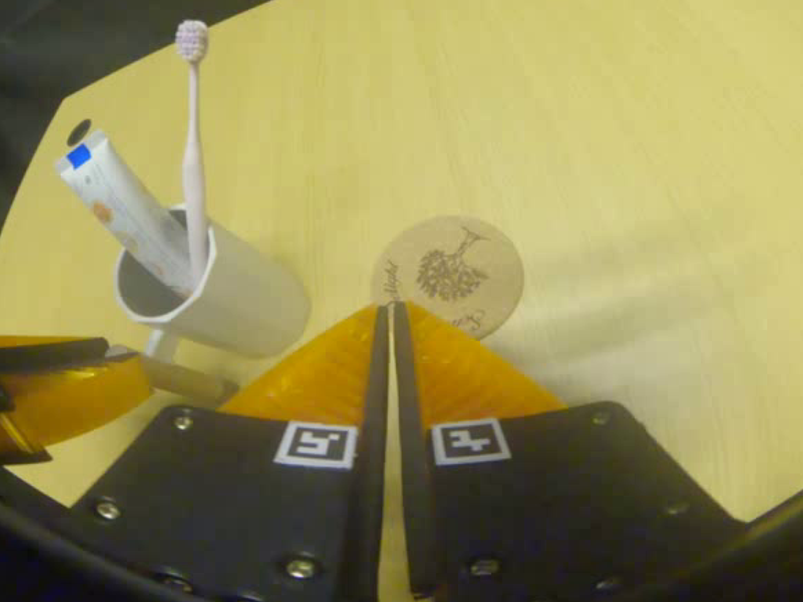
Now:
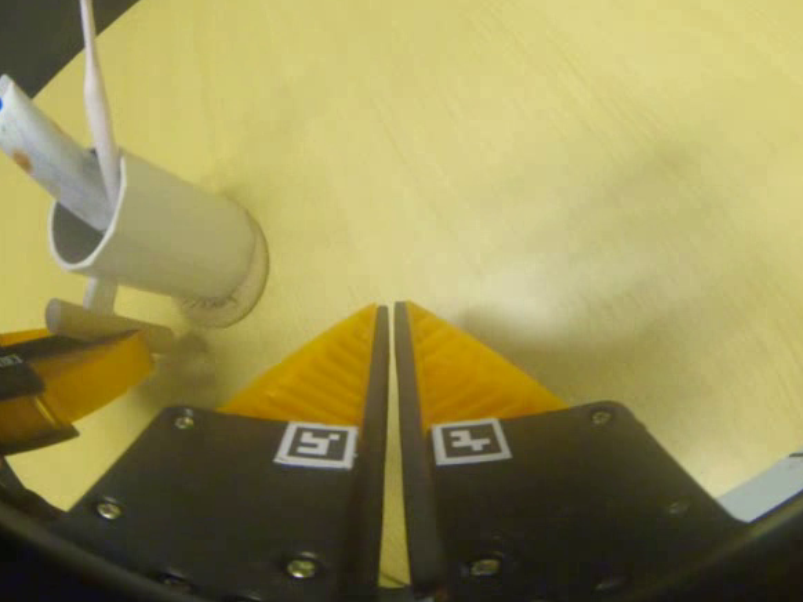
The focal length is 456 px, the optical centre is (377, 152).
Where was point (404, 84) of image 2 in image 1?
[664, 129]
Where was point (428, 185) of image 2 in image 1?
[686, 228]
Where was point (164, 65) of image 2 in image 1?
[369, 47]
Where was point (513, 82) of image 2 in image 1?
[761, 149]
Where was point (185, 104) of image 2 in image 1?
[398, 91]
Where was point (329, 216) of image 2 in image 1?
[580, 240]
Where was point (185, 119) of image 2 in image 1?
[398, 106]
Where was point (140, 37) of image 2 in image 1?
[332, 14]
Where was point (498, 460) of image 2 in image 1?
on the gripper
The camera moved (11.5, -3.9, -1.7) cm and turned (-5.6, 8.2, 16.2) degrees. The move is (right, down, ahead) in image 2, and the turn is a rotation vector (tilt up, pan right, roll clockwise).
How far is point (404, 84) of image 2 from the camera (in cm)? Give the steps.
Same point in image 1: (664, 129)
Lens distortion: too large to triangulate
Estimated depth ≈ 28.9 cm
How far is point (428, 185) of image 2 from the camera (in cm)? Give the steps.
Same point in image 1: (686, 228)
Lens distortion: too large to triangulate
Estimated depth ≈ 24.8 cm
